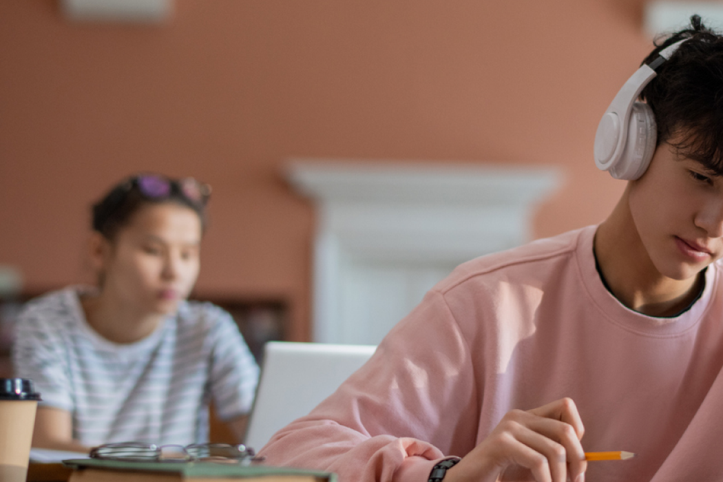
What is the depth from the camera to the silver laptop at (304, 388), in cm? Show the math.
Edge pixels: (252, 448), (375, 345)
Physical size across the view ~ 23.7 cm
Size in pixels = sqrt((375 - 252)**2 + (448 - 345)**2) = 160 px
Focal length ~ 890 px
Distance = focal length * physical size / size in pixels = 890 * 23.7 / 160 = 131.8 cm
